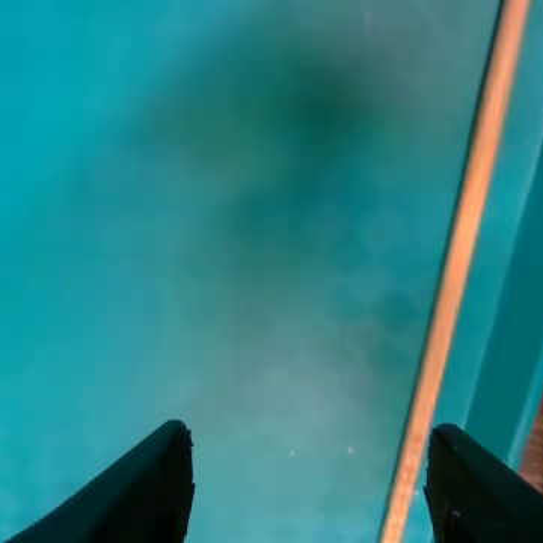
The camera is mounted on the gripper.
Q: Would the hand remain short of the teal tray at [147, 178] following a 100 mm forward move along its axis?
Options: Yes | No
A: No
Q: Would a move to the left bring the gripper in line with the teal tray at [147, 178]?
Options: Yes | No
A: Yes
